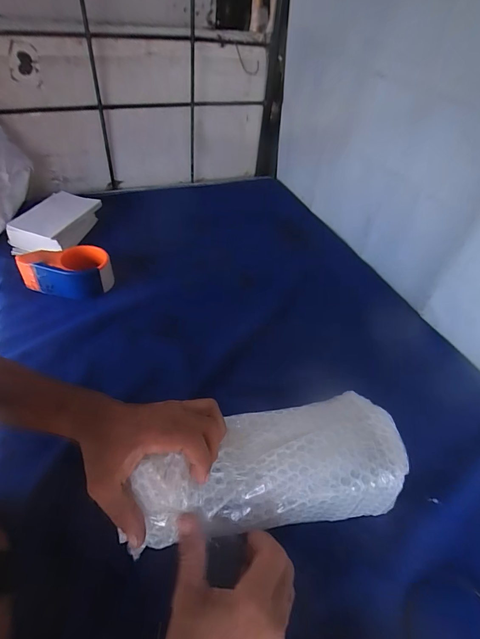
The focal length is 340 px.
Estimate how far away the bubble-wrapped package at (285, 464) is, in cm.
33.4
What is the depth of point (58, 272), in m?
0.564
